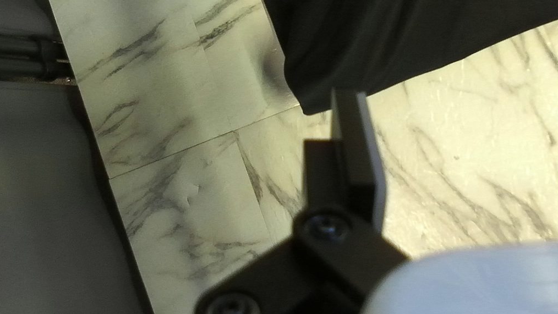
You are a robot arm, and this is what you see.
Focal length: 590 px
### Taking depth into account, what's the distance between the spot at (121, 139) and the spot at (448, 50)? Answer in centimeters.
35.3 centimeters

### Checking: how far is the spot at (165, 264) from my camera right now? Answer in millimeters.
644 millimeters

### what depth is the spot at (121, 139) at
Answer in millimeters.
647 millimeters

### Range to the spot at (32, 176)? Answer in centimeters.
58.2 centimeters

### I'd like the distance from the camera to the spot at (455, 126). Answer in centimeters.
54.2 centimeters

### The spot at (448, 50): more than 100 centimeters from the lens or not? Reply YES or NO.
NO

